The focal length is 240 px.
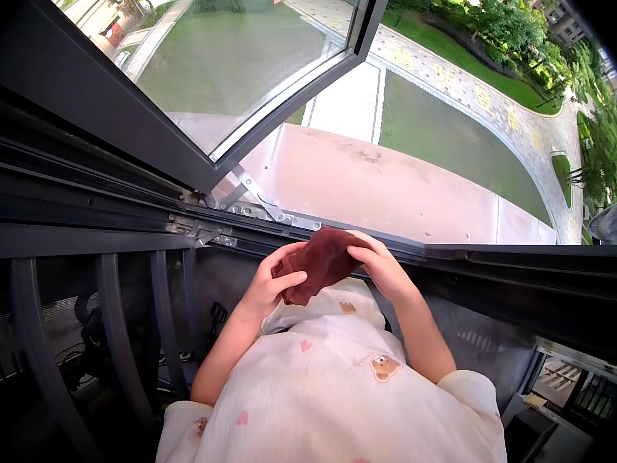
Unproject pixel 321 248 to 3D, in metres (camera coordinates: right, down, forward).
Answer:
(0.016, 0.022, 0.300)

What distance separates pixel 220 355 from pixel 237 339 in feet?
0.13

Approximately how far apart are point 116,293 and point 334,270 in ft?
0.94

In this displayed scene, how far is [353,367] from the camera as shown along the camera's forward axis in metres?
0.21

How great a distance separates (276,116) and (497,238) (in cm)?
242.0

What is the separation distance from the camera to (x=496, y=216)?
1.80m

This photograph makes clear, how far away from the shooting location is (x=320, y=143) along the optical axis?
5.802 feet

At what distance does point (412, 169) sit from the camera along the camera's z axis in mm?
1798

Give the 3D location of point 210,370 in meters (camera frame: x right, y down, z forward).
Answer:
(-0.147, 0.213, 0.294)

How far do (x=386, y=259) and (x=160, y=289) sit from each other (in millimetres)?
335

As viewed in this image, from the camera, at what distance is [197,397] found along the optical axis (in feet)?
0.89

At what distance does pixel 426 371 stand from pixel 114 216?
0.55 m

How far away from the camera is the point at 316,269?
1.032 ft

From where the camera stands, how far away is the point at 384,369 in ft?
0.66

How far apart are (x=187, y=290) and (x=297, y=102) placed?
1.448 feet

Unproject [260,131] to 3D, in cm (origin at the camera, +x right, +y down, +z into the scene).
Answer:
(-8.8, -18.6, 40.5)

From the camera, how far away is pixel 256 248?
1.584 ft

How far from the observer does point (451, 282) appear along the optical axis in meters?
0.36
